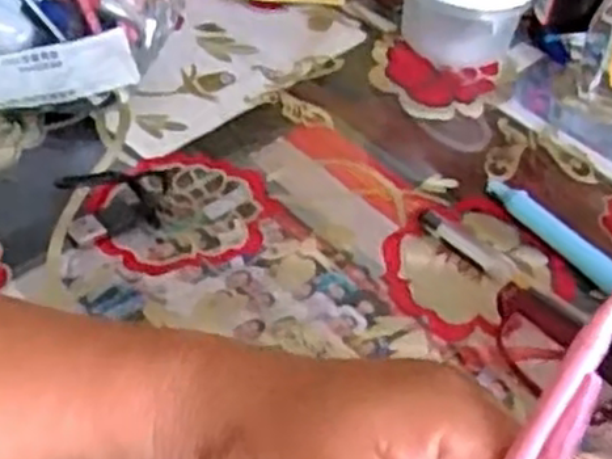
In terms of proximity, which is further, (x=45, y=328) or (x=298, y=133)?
(x=298, y=133)

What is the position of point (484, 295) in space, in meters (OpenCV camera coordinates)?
(0.072, 0.027, 0.380)

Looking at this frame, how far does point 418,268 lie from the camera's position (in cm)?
38.7

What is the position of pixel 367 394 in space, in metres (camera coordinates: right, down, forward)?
(0.016, 0.043, 0.249)

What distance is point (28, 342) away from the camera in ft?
0.91

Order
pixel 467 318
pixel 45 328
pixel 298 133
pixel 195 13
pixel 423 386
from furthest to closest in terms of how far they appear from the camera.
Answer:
pixel 195 13 → pixel 298 133 → pixel 467 318 → pixel 45 328 → pixel 423 386

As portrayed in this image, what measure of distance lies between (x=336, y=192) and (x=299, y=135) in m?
0.04

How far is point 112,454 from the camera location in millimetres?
279

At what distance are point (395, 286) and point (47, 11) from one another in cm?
18.8

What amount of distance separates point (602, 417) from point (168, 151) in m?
0.22

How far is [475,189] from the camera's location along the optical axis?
422mm

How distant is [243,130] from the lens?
442 mm

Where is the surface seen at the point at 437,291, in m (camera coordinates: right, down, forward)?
(0.053, 0.025, 0.380)

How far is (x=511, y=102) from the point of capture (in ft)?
1.53

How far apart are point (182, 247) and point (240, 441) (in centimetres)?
14.9

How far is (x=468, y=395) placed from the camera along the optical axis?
250 mm

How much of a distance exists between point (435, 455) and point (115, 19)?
0.25 m

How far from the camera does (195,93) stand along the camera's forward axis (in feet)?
1.51

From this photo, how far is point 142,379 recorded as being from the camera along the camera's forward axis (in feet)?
0.88

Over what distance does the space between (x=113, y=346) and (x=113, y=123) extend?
7.31 inches

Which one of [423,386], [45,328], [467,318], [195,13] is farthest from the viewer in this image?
[195,13]

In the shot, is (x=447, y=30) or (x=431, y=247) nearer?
(x=431, y=247)

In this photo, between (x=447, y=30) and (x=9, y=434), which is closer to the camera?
(x=9, y=434)
